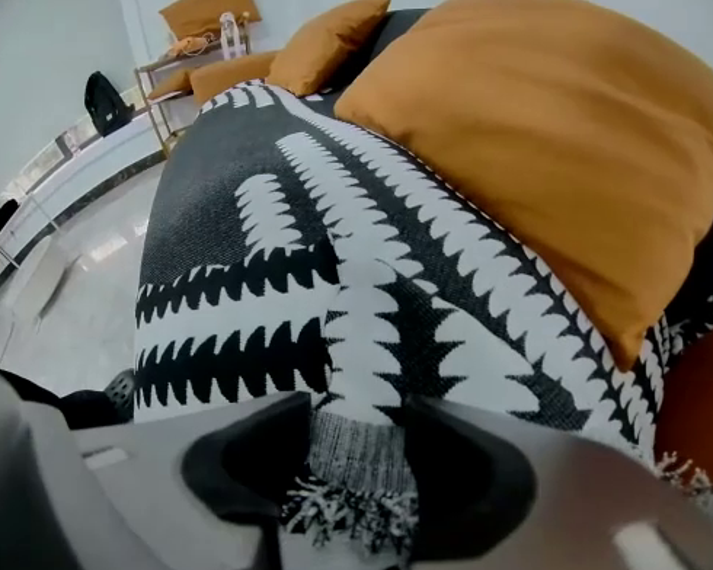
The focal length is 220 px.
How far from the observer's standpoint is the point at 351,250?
0.158 metres

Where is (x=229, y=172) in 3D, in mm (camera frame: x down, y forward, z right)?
(-145, 239, -163)

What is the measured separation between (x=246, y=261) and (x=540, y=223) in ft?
0.738

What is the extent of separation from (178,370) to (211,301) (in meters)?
0.054

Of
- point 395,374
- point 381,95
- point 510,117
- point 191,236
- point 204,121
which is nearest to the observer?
point 395,374

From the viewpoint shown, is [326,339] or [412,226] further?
[412,226]

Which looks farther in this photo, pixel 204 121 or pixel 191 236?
pixel 204 121

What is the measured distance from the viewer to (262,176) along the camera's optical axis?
214mm

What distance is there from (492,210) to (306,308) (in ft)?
0.552

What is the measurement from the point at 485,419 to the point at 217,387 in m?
0.140

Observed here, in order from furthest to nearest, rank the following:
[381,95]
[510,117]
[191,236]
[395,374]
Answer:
[381,95] → [191,236] → [510,117] → [395,374]

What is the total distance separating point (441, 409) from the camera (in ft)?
0.276

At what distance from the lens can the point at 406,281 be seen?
0.142 metres

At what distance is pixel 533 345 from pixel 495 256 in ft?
0.224

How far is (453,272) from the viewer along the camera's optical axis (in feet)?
0.470

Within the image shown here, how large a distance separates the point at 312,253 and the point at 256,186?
0.382 ft

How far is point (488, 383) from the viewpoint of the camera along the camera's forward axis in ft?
0.332

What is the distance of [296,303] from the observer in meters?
0.139

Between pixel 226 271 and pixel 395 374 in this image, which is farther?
pixel 226 271

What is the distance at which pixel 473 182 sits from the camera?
0.552 ft

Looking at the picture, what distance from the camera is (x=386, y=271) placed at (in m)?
0.147

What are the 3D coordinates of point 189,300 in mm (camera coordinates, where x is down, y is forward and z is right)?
(12, 147, -131)

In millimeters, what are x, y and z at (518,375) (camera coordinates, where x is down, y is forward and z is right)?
(51, 101, 91)
